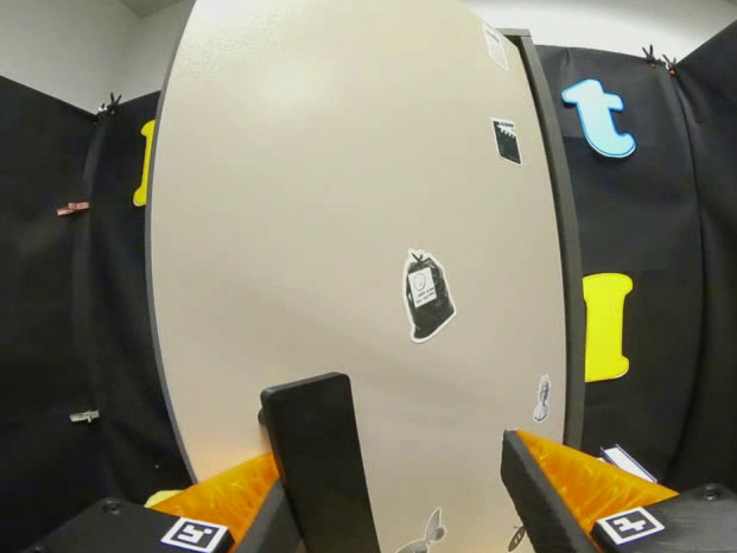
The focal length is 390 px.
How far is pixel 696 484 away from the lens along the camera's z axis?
664 millimetres

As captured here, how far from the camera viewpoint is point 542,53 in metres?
0.856

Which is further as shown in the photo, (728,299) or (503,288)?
(728,299)

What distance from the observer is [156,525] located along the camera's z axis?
7.0 centimetres

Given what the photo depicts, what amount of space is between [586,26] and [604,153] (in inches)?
22.48

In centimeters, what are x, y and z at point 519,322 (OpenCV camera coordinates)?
(11.1, 3.9, 27.1)

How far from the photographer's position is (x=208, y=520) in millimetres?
85

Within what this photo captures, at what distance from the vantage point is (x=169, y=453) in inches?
35.75

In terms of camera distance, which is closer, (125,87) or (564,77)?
(564,77)

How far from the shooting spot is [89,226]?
992 mm

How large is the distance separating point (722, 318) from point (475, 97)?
3.263ft

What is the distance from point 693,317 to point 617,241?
0.352 metres

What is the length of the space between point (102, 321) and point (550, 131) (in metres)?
1.205

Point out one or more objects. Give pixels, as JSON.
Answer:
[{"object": "rigid pale flat-panel cabinet door", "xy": [305, 224]}, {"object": "black bar handle", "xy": [325, 493]}]

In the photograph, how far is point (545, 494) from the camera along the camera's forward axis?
0.092m

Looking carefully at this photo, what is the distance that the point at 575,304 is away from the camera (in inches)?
13.54

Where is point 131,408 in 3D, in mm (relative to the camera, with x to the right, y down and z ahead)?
(-711, 439, 930)

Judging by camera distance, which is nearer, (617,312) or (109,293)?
(617,312)
